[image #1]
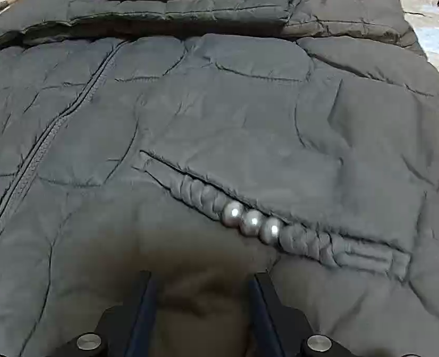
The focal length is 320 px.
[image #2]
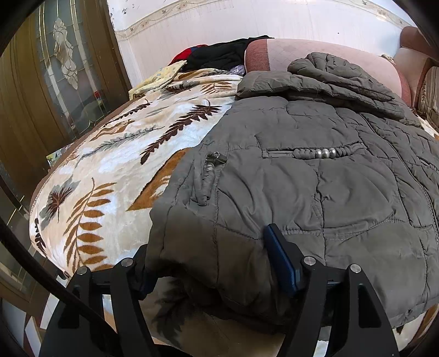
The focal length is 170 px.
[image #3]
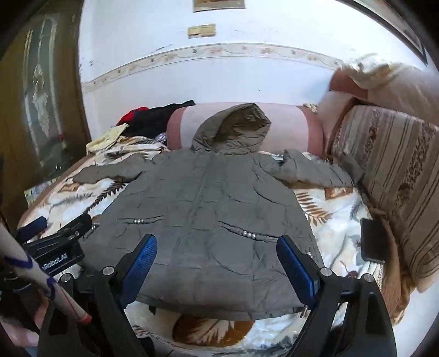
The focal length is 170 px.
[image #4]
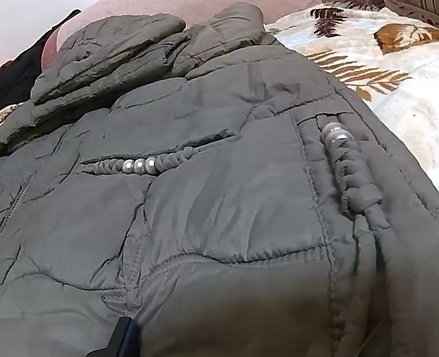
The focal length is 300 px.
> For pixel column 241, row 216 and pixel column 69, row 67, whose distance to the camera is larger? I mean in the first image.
pixel column 69, row 67
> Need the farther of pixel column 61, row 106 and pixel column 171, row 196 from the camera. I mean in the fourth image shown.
pixel column 61, row 106
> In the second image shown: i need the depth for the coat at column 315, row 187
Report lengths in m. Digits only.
0.120
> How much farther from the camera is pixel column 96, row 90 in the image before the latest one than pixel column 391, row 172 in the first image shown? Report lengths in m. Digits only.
0.825
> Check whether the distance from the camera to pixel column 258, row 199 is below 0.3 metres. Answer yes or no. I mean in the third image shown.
No.
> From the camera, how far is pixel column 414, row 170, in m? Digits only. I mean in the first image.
0.137
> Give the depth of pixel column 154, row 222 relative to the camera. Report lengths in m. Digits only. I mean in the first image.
0.136
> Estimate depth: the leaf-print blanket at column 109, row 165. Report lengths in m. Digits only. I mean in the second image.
0.258
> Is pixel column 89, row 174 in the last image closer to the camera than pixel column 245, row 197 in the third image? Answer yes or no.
Yes.
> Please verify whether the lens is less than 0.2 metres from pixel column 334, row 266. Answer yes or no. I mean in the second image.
Yes.
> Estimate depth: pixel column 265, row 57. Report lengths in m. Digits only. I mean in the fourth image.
0.244
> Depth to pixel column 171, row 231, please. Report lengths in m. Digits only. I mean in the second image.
0.088
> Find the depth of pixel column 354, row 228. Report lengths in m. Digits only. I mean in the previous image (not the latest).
0.335
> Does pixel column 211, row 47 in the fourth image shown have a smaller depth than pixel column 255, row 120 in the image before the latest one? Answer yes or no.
Yes.
